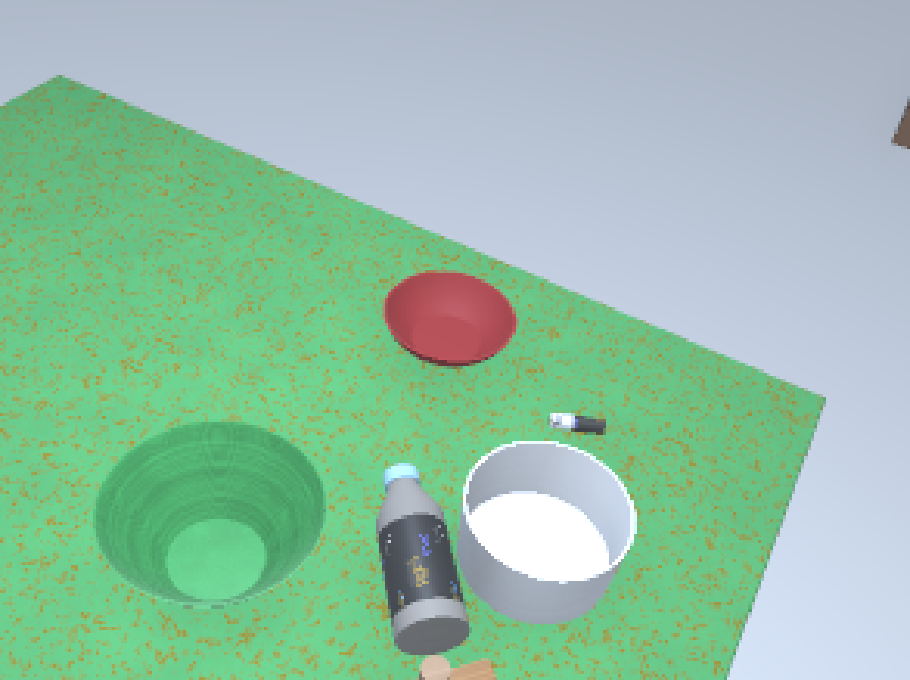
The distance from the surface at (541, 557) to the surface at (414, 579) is 0.134m.
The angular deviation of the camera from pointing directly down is 47 deg.
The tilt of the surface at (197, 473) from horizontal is 56 deg.
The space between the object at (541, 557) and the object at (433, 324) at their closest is 0.126m.
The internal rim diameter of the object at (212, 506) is 0.166m.
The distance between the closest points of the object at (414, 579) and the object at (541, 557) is 0.009m.
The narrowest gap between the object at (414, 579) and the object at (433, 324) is 0.130m.
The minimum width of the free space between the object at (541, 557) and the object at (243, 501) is 0.104m.
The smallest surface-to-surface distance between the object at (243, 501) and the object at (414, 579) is 0.053m.
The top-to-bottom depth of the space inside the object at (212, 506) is 0.068m.
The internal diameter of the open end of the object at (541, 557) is 0.130m.
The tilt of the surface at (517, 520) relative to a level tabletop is 0 deg.
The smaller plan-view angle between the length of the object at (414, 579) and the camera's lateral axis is 79 deg.
